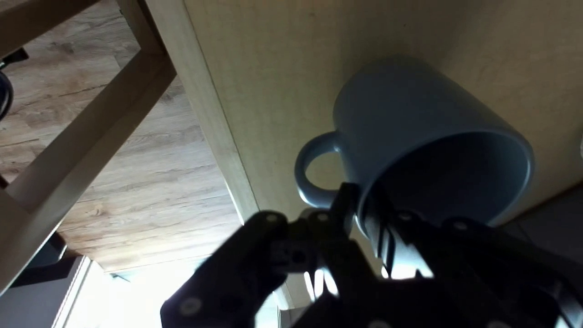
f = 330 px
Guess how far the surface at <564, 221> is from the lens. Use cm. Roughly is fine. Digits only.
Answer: 33
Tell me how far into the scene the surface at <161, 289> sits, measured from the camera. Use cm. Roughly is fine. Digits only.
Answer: 186
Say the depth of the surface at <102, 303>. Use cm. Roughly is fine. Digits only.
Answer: 165
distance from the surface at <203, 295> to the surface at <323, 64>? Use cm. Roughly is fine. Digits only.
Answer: 18
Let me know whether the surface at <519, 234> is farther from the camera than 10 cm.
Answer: yes
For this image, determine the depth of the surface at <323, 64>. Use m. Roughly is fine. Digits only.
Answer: 0.23
